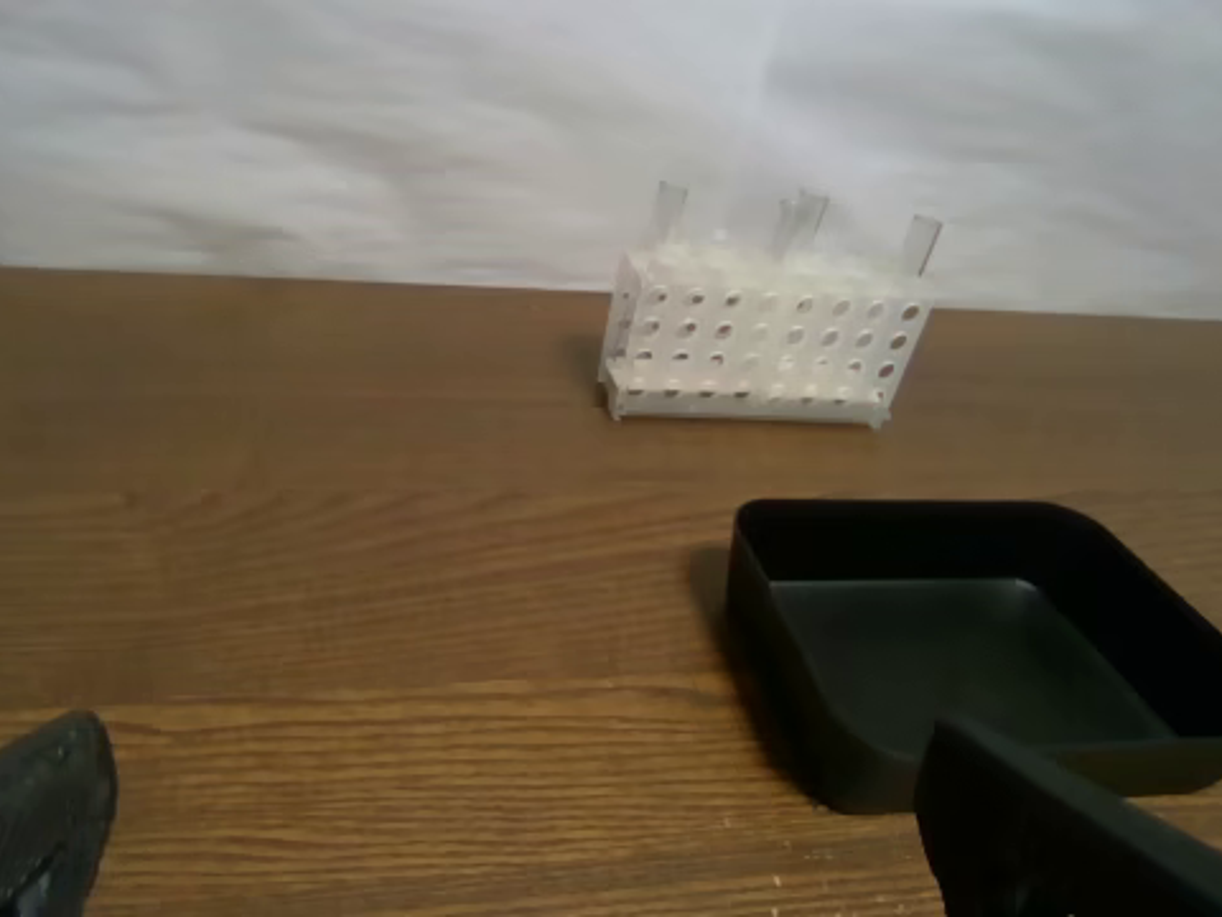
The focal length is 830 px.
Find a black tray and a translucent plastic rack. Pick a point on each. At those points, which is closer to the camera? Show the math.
Black tray: at (920, 612), depth: about 37.3 cm
Translucent plastic rack: at (767, 334), depth: about 46.9 cm
Compare the depths: 37.3 < 46.9
Answer: black tray
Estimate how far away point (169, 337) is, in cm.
50.9
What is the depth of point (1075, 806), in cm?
7.2
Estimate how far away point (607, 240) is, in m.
0.627
